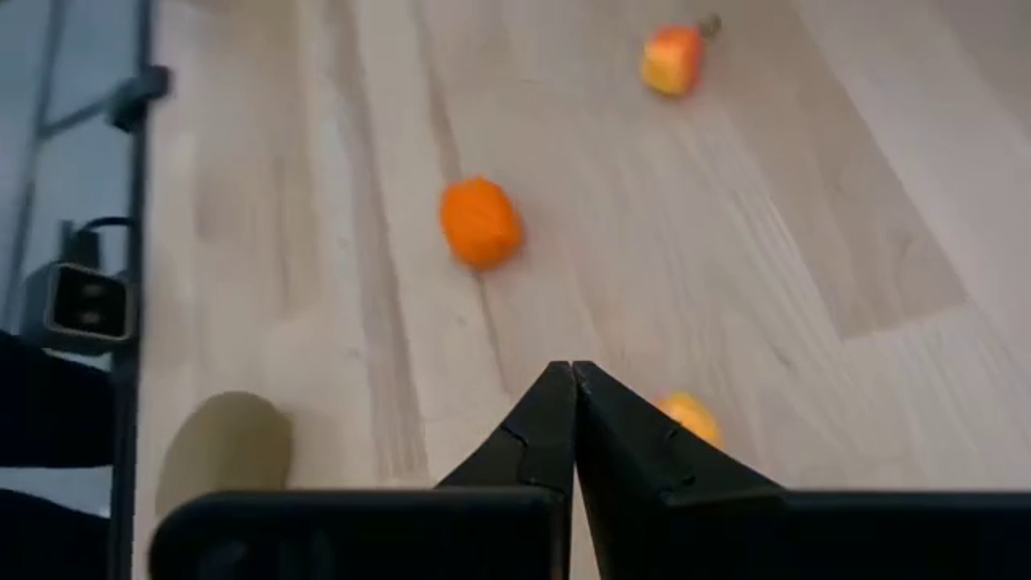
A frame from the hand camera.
the small orange fruit at (480, 224) est. width = 3 centimetres
the small orange fruit at (480, 224) distance from lens = 24 centimetres
